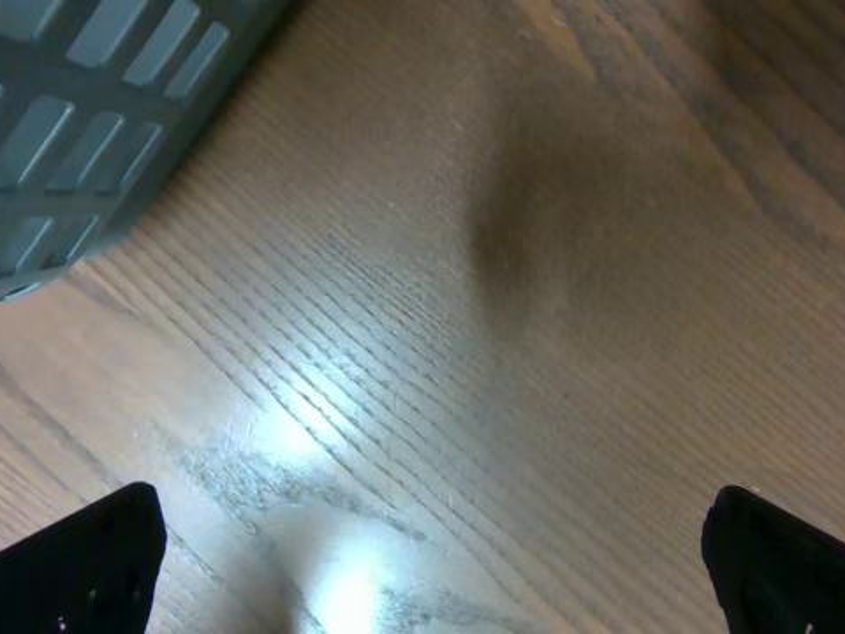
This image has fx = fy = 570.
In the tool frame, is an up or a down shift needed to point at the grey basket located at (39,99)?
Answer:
up
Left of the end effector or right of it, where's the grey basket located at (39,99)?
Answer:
left
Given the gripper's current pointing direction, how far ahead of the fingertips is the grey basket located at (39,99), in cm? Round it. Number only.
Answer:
6
